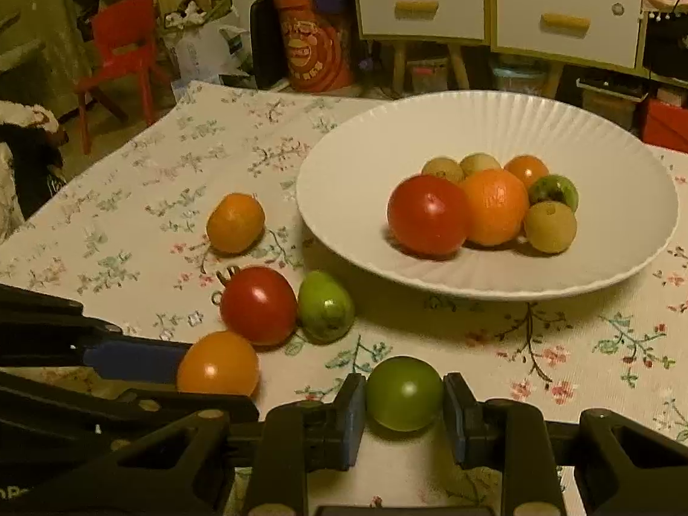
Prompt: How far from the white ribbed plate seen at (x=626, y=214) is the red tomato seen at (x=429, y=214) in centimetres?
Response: roughly 11.1 centimetres

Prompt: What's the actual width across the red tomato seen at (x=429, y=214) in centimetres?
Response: roughly 3.9 centimetres

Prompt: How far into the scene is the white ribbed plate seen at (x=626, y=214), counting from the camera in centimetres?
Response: roughly 21.8 centimetres

